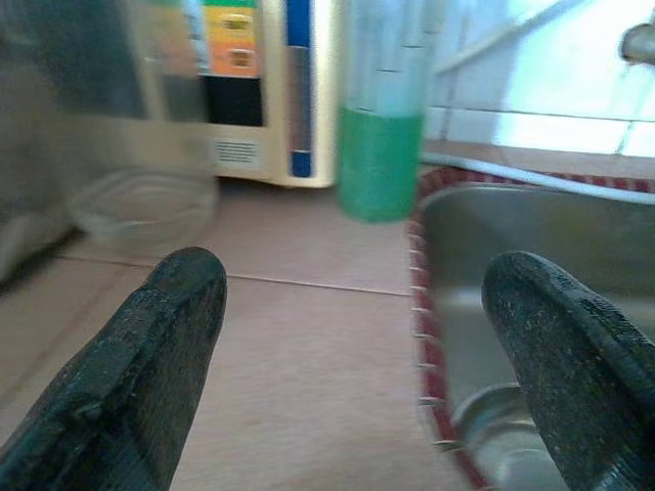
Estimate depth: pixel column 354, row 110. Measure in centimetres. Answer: About 26.6 centimetres
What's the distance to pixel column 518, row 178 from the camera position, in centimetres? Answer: About 38.3 centimetres
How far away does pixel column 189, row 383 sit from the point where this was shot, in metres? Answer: About 0.080 metres
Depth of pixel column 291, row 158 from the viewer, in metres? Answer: About 0.293 metres
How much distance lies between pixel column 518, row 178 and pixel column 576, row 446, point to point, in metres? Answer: About 0.356 metres
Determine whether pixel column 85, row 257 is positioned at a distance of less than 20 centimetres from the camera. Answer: No
